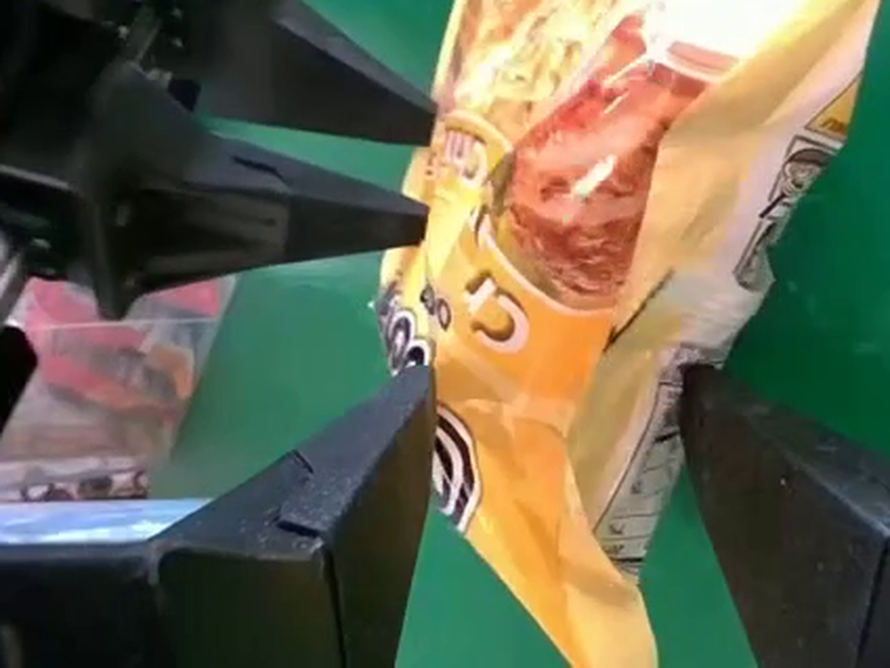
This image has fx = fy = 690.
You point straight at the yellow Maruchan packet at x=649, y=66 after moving 9 millimetres right and 51 millimetres up.
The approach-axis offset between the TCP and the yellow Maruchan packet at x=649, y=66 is 6 millimetres.
